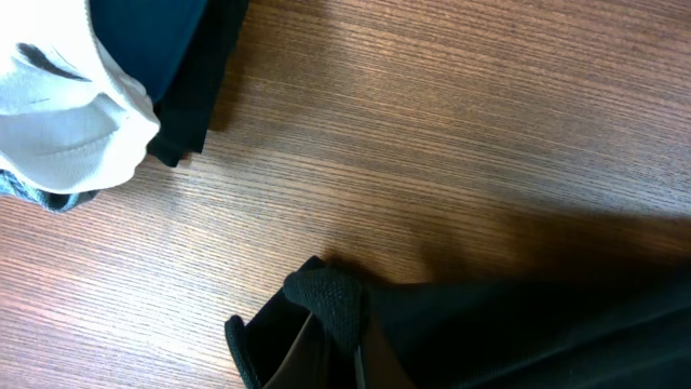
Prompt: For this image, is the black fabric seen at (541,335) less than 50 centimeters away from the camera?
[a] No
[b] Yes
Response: b

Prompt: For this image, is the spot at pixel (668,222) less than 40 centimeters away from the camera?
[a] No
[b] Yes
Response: b

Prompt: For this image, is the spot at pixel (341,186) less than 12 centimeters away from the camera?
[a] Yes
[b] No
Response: b

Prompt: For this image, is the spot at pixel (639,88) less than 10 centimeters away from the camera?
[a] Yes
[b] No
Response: b

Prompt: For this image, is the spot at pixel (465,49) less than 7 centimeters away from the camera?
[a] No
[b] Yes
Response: a

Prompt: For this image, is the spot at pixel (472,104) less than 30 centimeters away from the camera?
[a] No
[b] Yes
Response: b

